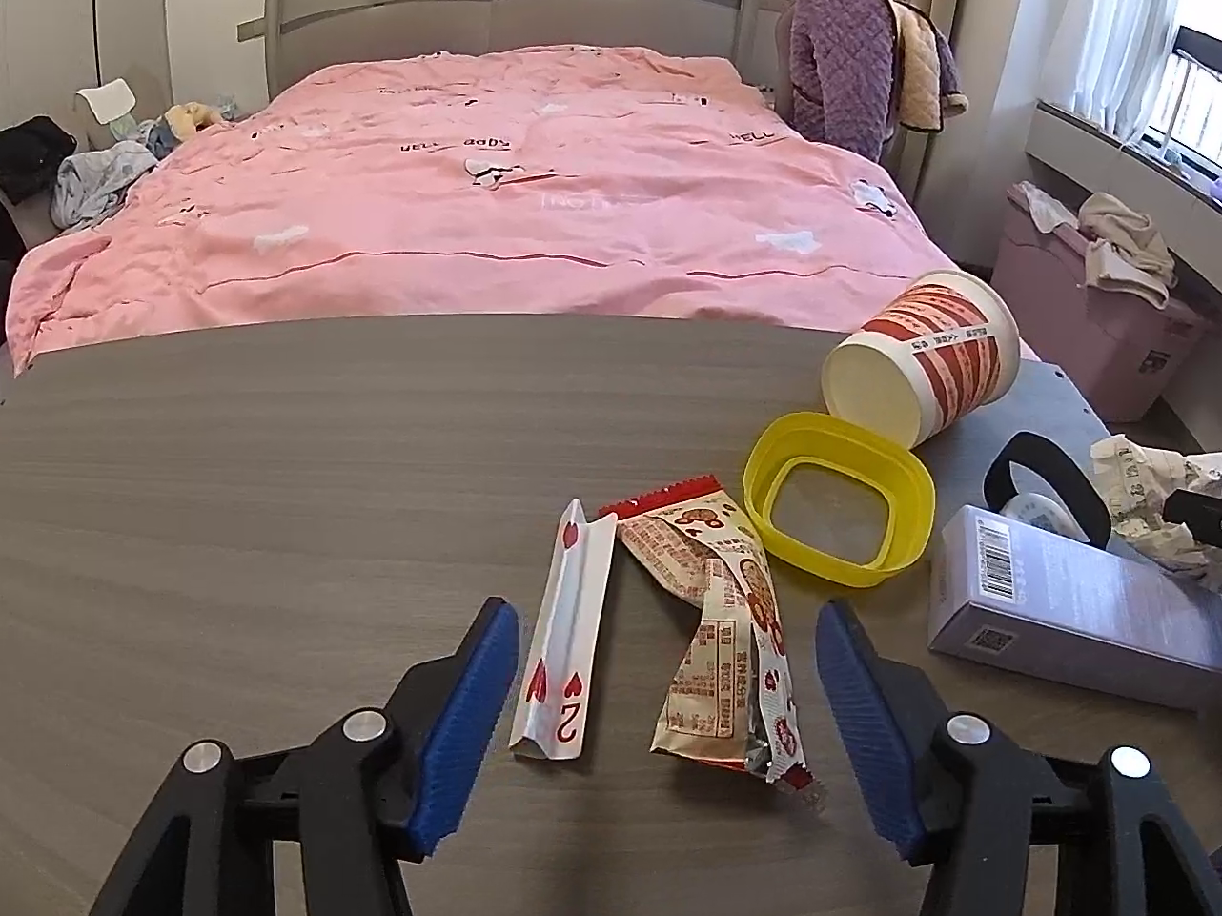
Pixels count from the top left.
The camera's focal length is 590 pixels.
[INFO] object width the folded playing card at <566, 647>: 1.9 cm.
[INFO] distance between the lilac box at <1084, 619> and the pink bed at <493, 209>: 66.4 cm.
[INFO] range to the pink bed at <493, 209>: 60.4 cm.
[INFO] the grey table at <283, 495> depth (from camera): 20.0 cm.
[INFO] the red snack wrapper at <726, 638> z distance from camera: 14.6 cm.
